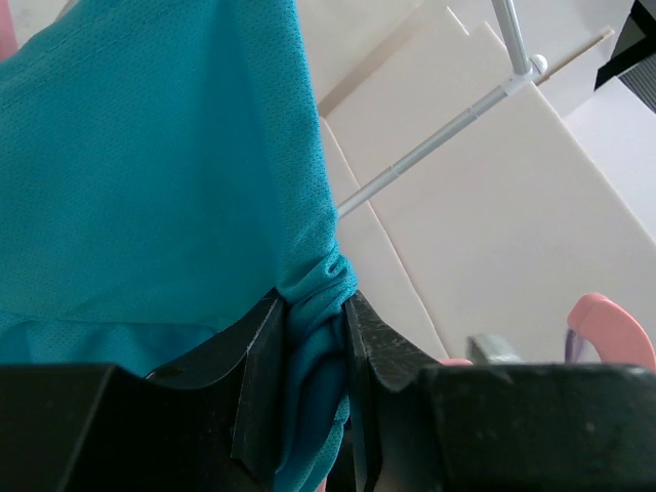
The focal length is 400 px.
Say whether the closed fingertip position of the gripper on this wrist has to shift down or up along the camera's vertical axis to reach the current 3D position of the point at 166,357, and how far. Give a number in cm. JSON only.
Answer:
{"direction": "down", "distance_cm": 2.8}

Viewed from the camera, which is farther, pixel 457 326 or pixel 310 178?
pixel 457 326

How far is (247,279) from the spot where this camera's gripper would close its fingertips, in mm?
29

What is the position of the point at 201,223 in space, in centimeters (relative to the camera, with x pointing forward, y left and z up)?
(15.2, 4.9, 1.1)

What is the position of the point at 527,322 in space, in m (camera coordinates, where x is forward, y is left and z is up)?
(0.702, -0.346, -0.124)

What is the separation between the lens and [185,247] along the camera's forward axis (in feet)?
0.513

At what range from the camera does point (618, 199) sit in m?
0.635

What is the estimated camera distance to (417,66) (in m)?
0.795

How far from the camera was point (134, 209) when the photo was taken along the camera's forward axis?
5.69 inches

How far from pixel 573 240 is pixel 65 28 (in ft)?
2.413

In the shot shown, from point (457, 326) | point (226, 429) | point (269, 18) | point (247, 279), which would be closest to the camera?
point (226, 429)

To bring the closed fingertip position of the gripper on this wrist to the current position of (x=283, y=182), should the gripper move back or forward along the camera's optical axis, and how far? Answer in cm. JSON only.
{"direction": "back", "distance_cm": 3.0}

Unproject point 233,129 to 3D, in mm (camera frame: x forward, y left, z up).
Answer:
(130, 32, 40)

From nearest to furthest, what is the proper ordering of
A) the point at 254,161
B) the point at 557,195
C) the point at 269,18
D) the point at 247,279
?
the point at 269,18, the point at 254,161, the point at 247,279, the point at 557,195

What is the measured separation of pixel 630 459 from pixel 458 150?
793mm

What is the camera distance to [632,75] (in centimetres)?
275.1

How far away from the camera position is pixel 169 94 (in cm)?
12.7

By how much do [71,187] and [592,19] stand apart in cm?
144.8

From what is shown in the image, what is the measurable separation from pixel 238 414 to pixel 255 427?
0.052ft

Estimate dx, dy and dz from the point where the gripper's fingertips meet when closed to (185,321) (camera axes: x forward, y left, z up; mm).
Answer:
(21, 56, -13)

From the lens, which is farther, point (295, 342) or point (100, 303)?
point (100, 303)

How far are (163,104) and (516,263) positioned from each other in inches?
27.66

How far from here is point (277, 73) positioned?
113mm

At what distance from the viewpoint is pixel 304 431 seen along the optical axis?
12.6 centimetres

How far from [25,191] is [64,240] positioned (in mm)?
21

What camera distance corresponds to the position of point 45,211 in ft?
0.450

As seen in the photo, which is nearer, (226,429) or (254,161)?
(226,429)
